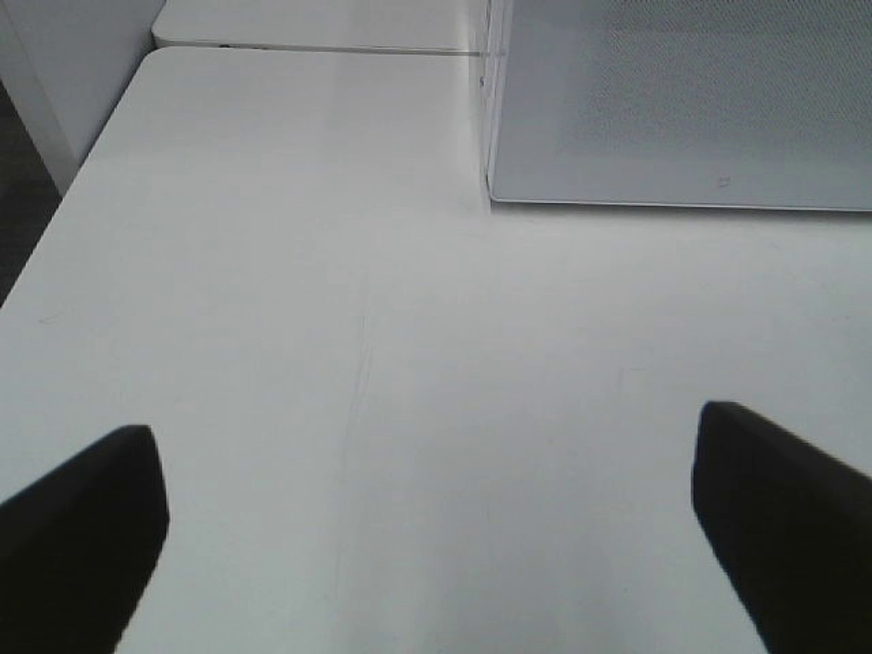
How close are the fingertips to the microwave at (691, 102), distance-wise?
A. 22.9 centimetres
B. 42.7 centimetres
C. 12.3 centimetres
B

